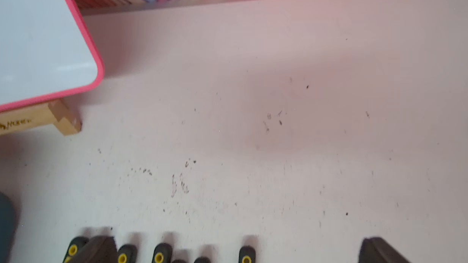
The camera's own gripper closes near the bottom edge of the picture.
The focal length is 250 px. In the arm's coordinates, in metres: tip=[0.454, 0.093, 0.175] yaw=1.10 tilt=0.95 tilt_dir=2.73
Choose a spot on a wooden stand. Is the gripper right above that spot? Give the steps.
Wooden stand: at (18, 118)
Where the gripper would land: (259, 253)
Gap right in the image ≈ -0.243 m
Gap up in the image ≈ 0.111 m
Image right, in the arm's axes = (cos(yaw), sin(yaw)) = (cos(1.10), sin(1.10)) = (0.454, 0.891)
Image up, in the arm's axes = (-sin(yaw), cos(yaw)) = (-0.891, 0.454)
Move = gap right · image right + gap up · image up = -0.243 · (0.454, 0.891) + 0.111 · (-0.891, 0.454) = (-0.209, -0.166) m
New position = tip + move = (0.454, 0.093) + (-0.209, -0.166) = (0.245, -0.073) m
Length of the move = √((-0.209)² + (-0.166)²) = 0.267 m
Lined up (within 0.02 m)? 0.267 ≥ 0.02, so no
